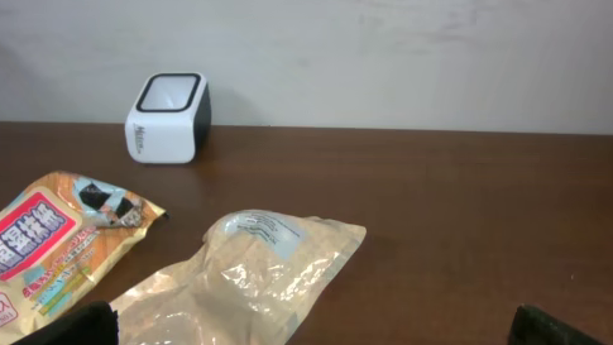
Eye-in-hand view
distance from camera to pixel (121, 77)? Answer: That's 63.7 centimeters.
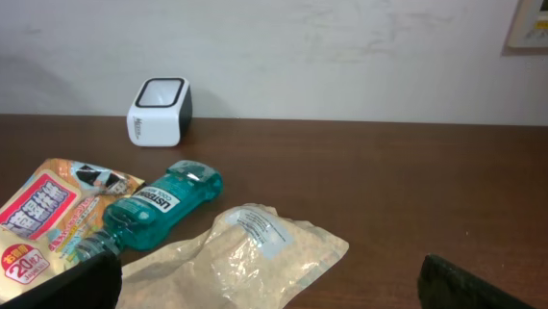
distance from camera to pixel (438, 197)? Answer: That's 40.3 centimeters.
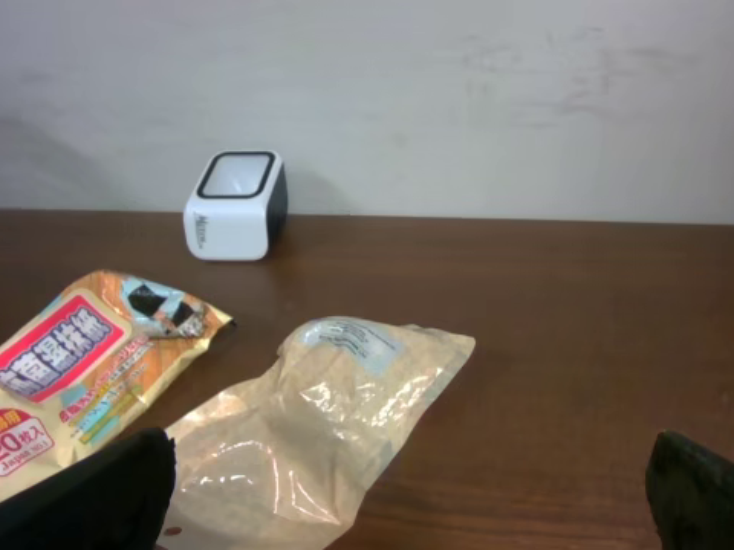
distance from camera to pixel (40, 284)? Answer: That's 53.9 centimeters.
